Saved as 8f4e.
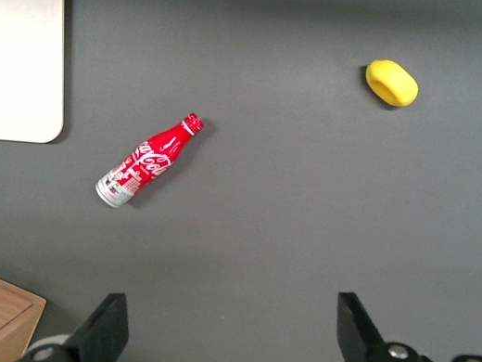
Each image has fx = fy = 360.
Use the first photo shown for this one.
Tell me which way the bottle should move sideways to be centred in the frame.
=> right
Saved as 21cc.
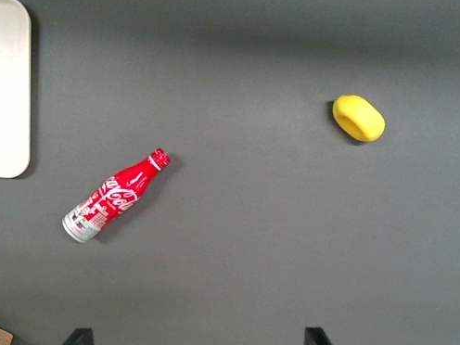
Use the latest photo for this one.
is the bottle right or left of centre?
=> left
